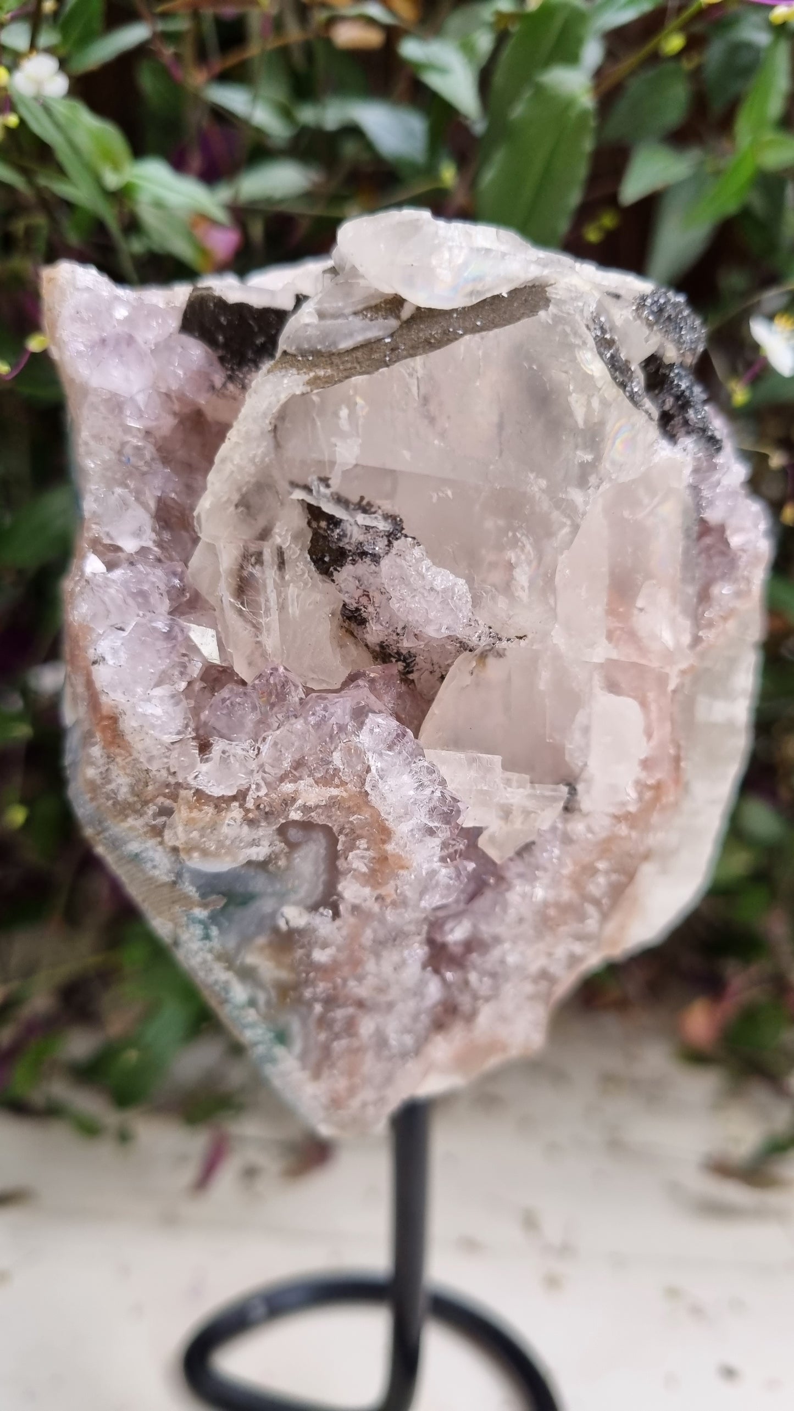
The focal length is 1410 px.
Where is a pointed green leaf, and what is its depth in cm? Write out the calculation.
Position in the image: (542, 159)
Edge pixels: (517, 229), (572, 68)
Size in pixels = sqrt((572 - 517)^2 + (229 - 68)^2) = 170 px
Actual size ≈ 2.9 cm
Distance from the camera = focal length * actual size / size in pixels = 1410 * 2.9 / 170 = 24.1 cm
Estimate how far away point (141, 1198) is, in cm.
29.4
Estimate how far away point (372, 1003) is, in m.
0.200
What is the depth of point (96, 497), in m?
0.180
